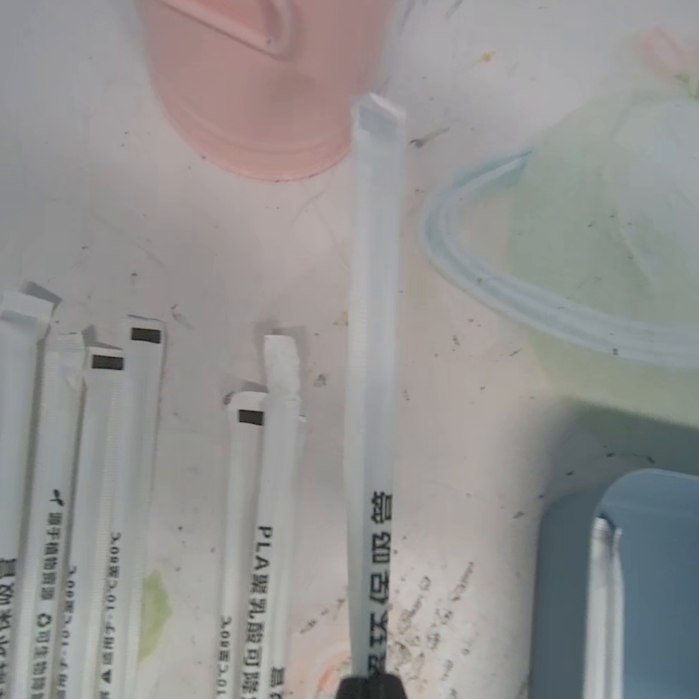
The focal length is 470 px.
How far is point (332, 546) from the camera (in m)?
0.183
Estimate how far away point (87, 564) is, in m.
0.165
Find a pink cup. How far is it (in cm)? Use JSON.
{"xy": [263, 35], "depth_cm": 13.2}
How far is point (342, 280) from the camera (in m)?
0.200
